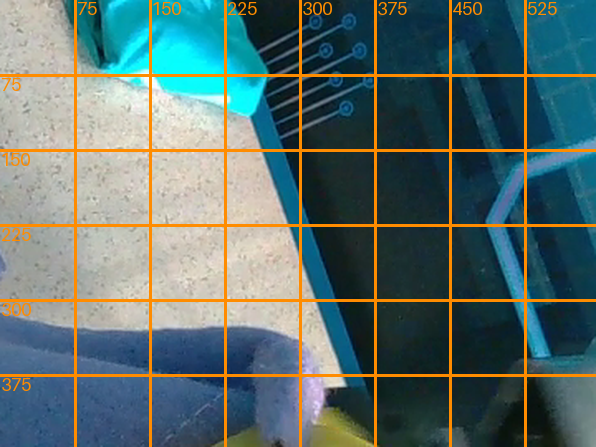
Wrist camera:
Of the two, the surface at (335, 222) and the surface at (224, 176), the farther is the surface at (335, 222).
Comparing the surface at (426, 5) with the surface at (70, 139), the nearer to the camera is the surface at (70, 139).
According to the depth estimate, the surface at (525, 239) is 27.1 inches from the camera.
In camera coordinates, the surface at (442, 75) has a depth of 27.8 inches.
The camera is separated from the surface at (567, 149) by 25.8 inches.
